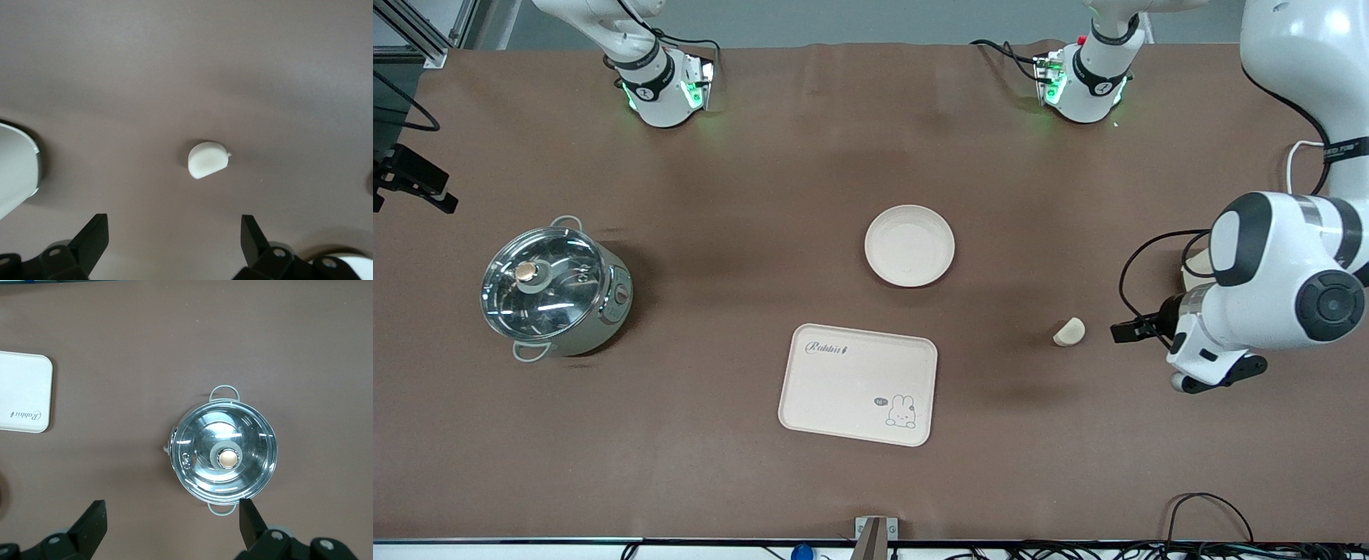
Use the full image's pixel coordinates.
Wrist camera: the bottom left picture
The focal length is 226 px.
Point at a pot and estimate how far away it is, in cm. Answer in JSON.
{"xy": [226, 451], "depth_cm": 46.3}
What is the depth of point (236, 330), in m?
0.631
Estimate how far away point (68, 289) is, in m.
0.629
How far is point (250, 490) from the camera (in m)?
0.536
